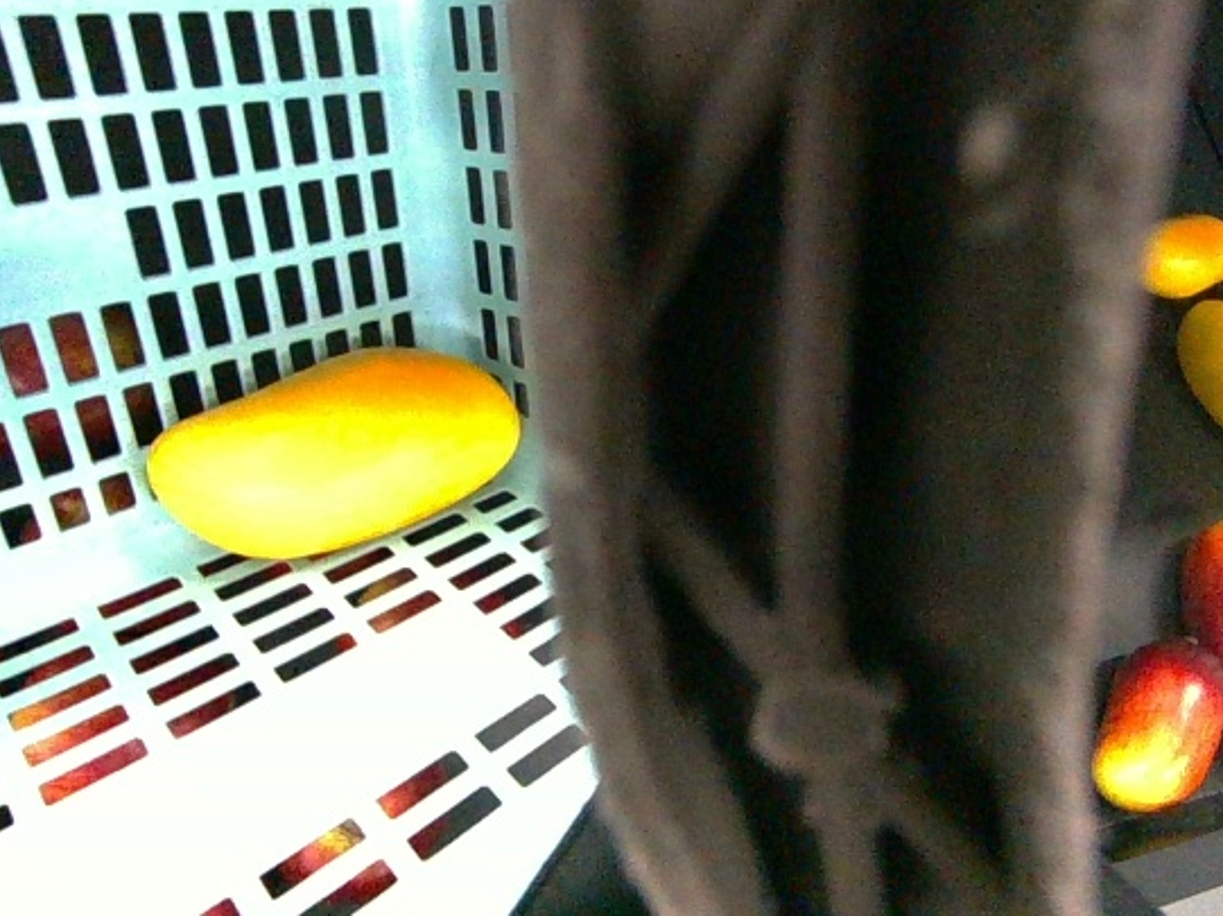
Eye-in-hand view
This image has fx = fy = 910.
From the viewpoint of this photo, the mango at pixel (365,442) is 28.0 cm away.
The longest visible dimension of the mango at pixel (365,442) is 10.6 cm.
The mango at pixel (365,442) is roughly 5.7 cm across.
